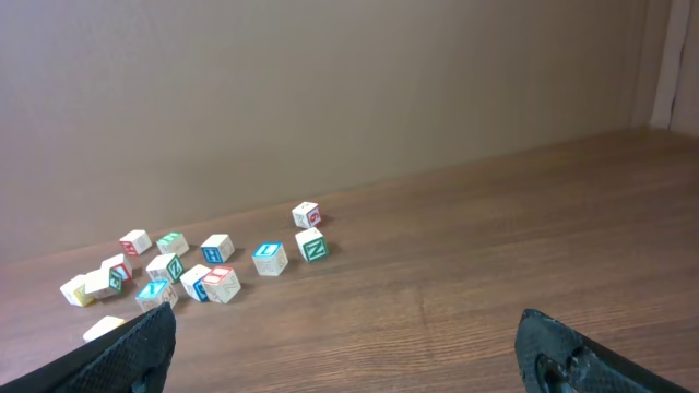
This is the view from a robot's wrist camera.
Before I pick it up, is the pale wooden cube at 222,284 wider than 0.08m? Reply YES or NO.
NO.

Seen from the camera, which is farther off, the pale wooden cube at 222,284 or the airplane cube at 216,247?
The airplane cube.

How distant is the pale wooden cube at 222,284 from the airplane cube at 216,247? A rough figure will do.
9cm.

